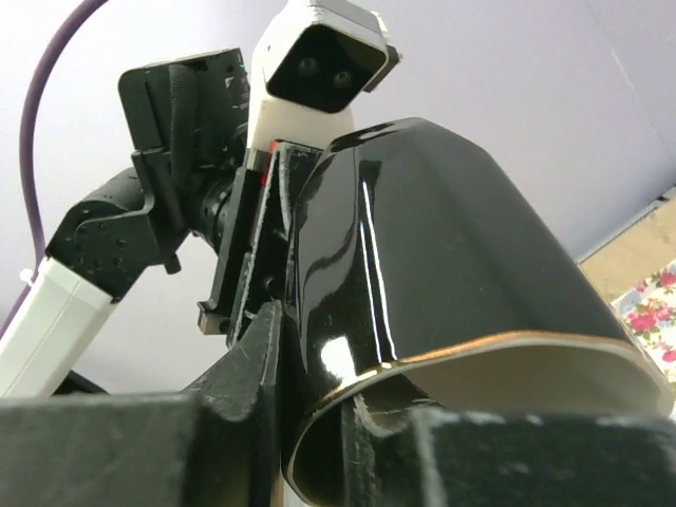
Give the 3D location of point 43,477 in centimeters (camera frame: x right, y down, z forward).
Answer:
(-2.0, 1.5, 3.0)

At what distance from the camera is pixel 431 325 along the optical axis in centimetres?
7.8

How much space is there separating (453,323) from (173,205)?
0.230 meters

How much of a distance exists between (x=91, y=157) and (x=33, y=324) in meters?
0.352

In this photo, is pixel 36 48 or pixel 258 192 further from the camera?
pixel 36 48

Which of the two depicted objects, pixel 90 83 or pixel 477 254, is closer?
pixel 477 254

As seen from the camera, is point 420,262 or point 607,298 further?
point 607,298

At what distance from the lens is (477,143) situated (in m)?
0.664

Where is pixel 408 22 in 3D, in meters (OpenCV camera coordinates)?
(0.090, -0.298, 0.598)

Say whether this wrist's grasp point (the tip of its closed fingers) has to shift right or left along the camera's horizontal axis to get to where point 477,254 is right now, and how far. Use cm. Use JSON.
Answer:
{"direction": "right", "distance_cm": 3.6}

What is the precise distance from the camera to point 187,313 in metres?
0.720

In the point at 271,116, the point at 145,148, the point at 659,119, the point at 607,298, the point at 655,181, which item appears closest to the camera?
the point at 271,116

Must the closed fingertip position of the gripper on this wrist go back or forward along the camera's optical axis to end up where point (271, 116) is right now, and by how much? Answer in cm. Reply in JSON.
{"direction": "forward", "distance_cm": 5.5}

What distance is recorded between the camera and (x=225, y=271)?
0.686 ft

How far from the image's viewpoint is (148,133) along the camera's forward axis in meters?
0.256

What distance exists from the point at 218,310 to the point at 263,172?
0.066m

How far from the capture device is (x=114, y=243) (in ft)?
0.900

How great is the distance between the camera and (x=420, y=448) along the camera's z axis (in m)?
0.032

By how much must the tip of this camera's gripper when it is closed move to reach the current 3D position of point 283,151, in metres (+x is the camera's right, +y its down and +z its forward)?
(-0.013, -0.070, 0.040)

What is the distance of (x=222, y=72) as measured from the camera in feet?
0.786

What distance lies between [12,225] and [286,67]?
1.979 ft

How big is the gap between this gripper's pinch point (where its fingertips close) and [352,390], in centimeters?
7.2

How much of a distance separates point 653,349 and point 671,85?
1.097 ft

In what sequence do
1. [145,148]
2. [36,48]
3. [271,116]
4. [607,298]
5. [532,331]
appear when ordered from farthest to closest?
[607,298], [36,48], [145,148], [271,116], [532,331]

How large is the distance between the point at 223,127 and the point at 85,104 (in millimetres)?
438

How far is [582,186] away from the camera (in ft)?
2.303

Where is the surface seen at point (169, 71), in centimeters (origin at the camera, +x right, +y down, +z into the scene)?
(-8.8, -9.5, 23.6)
